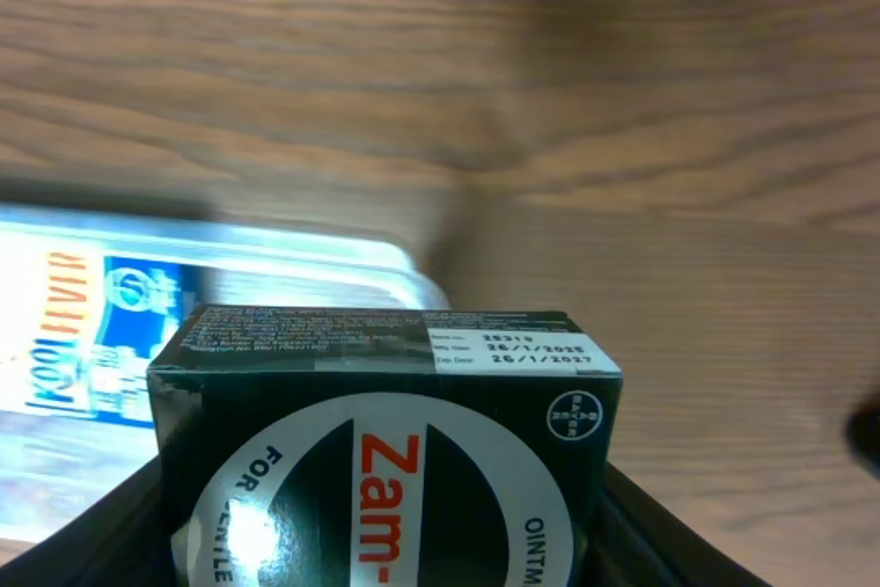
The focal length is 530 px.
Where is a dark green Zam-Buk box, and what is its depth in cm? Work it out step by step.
Pixel: (383, 437)
Edges: (160, 444), (606, 447)
Span in pixels = √((606 - 160)² + (447 - 444)²) = 446 px
Real span ≈ 6.0 cm
Distance from the camera = focal length · real span / span in pixels = 530 · 6.0 / 446 = 7.1 cm
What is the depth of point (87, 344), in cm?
27.1
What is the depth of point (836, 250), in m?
0.258
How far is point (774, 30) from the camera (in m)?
0.235
